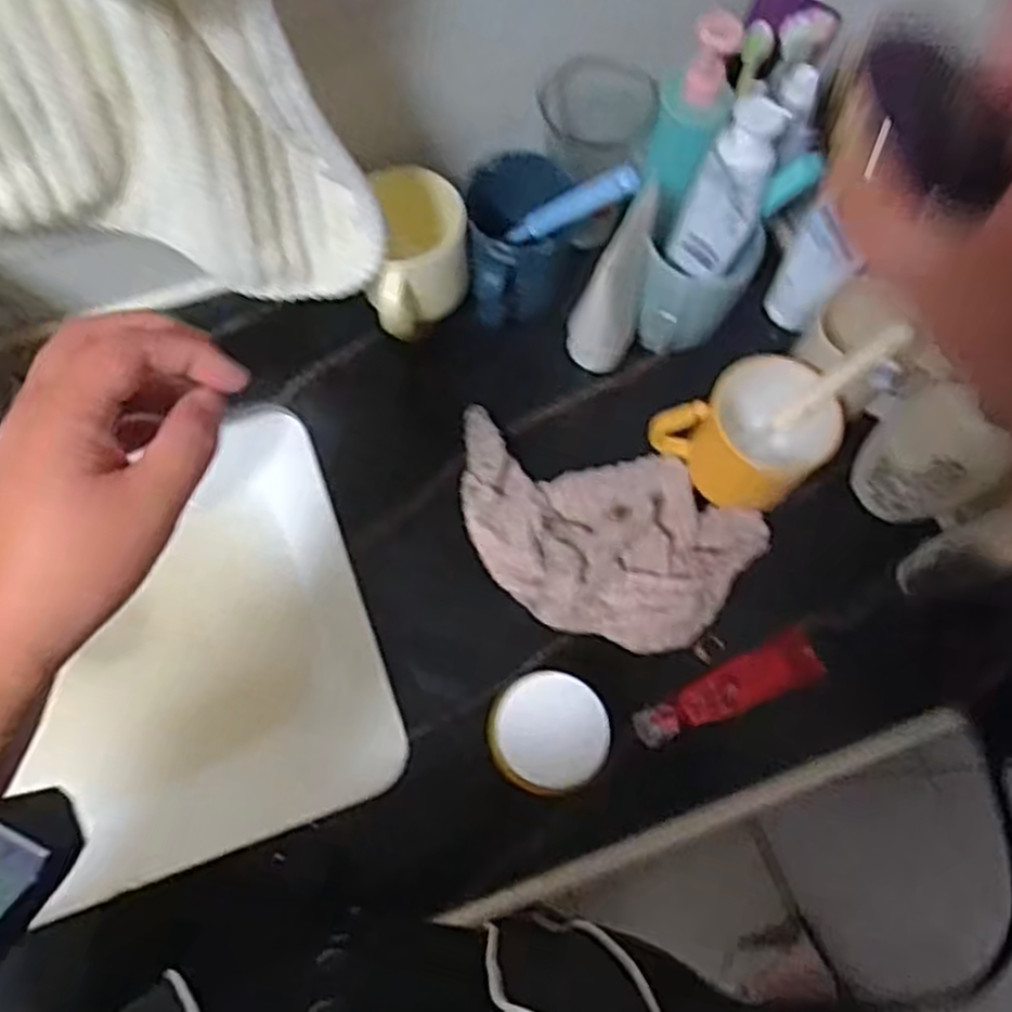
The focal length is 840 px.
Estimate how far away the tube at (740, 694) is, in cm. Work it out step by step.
Edges: (639, 738), (814, 647)
Physical size ≈ 13.6 cm
Size in the image = √((814 - 639)² + (738 - 647)²) = 197 px
Distance = focal length · physical size / size in the image = 840 · 13.6 / 197 = 58.0 cm
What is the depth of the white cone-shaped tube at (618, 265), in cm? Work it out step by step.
Edges: (657, 190), (569, 358)
Physical size ≈ 13.6 cm
Size in the image = √((657 - 569)² + (358 - 190)²) = 190 px
Distance = focal length · physical size / size in the image = 840 · 13.6 / 190 = 60.1 cm
